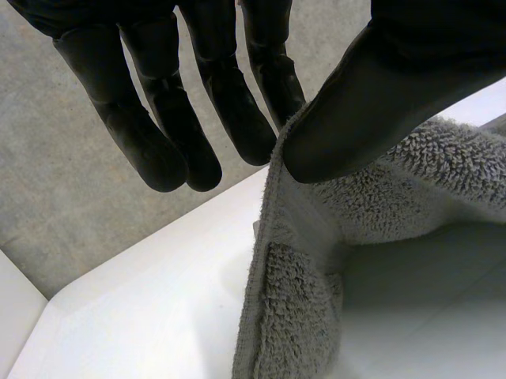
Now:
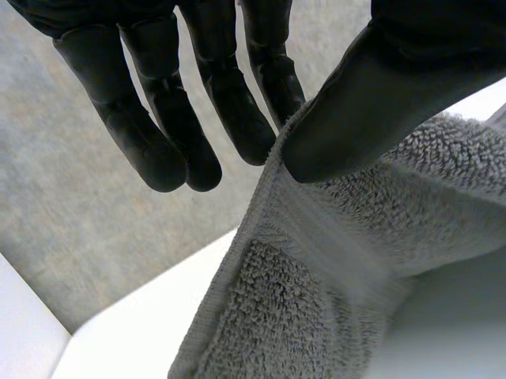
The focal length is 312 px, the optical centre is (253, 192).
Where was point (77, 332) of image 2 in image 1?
[54, 297]
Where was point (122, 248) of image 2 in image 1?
[98, 215]
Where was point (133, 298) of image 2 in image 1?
[110, 264]
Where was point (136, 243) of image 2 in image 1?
[113, 211]
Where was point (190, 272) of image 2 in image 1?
[167, 239]
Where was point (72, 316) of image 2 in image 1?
[48, 282]
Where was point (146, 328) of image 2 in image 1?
[121, 290]
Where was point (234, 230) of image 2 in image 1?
[212, 199]
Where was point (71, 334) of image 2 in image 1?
[48, 299]
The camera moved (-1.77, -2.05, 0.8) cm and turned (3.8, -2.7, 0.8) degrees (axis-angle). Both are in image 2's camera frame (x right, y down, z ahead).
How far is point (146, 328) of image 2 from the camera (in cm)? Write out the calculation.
Match in image 1: (121, 290)
Lens distortion: small
Corrected for the turn = (121, 290) rotated by (-3.8, 2.7, -0.8) degrees = (137, 313)
Shift in y = 313 − 328 = -15 px
Pixels from centre = 313 − 192 = 121 px
Depth = (focal length × move down − pixels from centre × move ahead) / shift = (312 × (-2.05) − 121 × 0.8) / (-15) = (-639.6 − 96.8) / (-15) = -736.4 / (-15) = 49.1 cm
